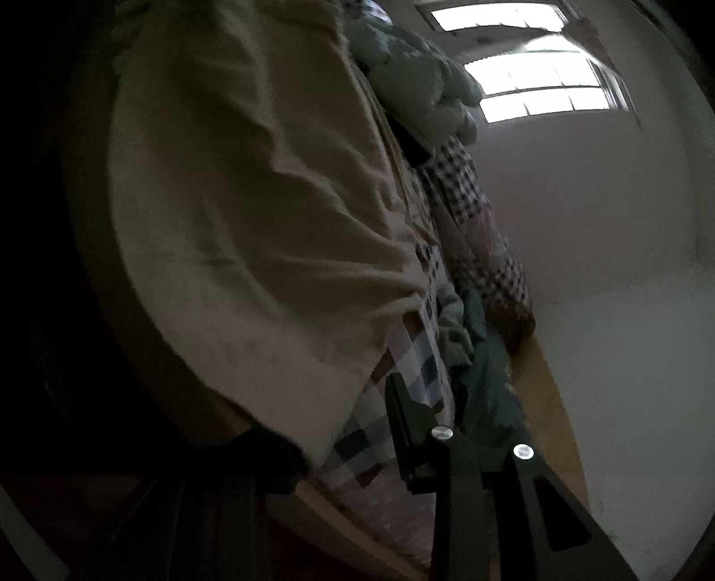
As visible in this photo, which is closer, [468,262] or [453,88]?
[453,88]

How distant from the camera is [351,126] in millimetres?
162

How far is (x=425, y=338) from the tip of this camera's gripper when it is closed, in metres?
0.14

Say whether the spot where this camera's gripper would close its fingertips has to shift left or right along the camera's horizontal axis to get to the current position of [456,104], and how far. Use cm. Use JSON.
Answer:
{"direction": "right", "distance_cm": 31.7}

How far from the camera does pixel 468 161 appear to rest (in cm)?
92.4

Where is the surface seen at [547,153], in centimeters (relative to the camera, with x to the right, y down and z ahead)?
(109.2, -88.0, 107.0)

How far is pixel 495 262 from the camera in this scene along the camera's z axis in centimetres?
101.3

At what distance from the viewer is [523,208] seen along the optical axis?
4.163ft

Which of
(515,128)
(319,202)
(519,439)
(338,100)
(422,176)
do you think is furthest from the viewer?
(515,128)

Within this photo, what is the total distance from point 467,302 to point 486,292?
1.979ft

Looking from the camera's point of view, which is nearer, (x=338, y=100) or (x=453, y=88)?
(x=338, y=100)

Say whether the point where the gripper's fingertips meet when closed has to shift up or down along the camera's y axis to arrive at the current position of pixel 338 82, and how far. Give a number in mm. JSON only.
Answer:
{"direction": "up", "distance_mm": 203}

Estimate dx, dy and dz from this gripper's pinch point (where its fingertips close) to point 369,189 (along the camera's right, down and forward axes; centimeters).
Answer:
(1.0, -11.5, 3.9)

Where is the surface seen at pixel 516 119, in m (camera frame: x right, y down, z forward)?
(0.897, -1.045, 1.039)

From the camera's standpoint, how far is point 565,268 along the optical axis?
4.375 ft

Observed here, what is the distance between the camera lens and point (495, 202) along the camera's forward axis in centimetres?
130.4

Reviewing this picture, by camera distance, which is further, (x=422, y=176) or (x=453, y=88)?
(x=422, y=176)

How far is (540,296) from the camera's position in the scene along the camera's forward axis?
146.5 cm

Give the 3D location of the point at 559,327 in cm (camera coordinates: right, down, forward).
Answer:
(118.1, 9.7, 124.9)

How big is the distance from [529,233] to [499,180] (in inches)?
13.96

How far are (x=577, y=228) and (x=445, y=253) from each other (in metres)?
1.02

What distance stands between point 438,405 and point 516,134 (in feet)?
5.14

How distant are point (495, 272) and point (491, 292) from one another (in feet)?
0.29

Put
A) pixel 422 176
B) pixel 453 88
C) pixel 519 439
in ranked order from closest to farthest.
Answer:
pixel 519 439 < pixel 453 88 < pixel 422 176

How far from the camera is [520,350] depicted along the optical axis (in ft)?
3.93

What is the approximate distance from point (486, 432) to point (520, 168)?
1.42 metres

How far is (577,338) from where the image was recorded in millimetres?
1113
